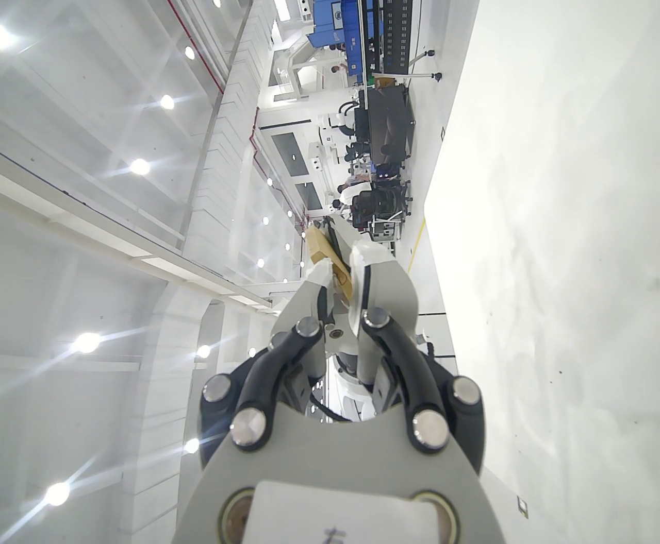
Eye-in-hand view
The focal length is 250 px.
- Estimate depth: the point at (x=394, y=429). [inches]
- The depth is 2.6 in.
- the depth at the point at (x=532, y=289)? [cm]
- It's about 28.0 cm away.
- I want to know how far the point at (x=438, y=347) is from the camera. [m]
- Roughly 2.183 m from the viewpoint.
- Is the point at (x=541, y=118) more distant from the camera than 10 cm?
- yes
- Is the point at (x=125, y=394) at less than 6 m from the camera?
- yes
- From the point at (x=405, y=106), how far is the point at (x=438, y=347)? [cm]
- Looks like 358.3 cm.
